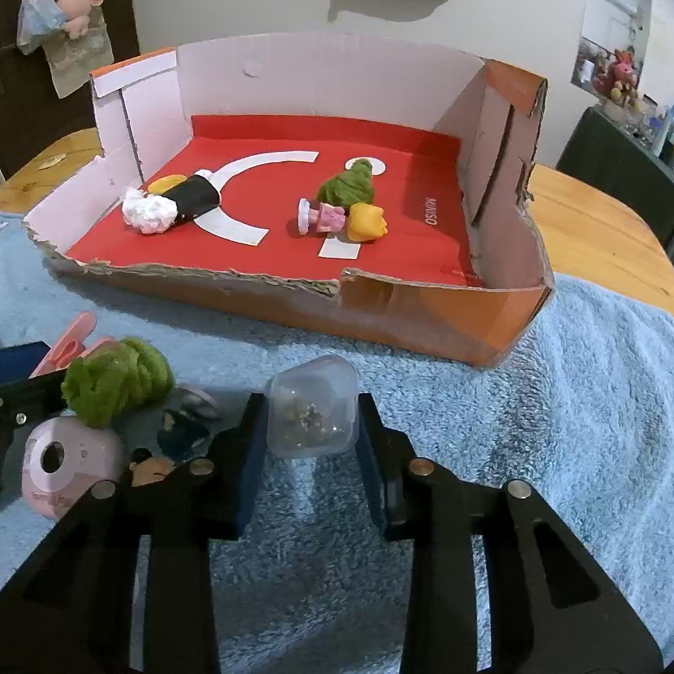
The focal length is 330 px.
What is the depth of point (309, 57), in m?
0.210
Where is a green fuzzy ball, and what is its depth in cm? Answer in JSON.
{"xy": [348, 189], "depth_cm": 17.4}
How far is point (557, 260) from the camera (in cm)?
18.8
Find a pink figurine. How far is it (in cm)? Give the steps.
Location: (315, 216)
Endpoints: (297, 216), (345, 216)
Size in pixels = 345 - 297 = 48 px
Real size ≈ 2.6 cm
Depth = focal length · real size / size in pixels = 330 · 2.6 / 48 = 17.9 cm
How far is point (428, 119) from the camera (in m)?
0.221
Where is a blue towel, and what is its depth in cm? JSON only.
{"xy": [315, 559], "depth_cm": 9.1}
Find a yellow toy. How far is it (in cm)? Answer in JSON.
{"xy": [365, 225], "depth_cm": 16.8}
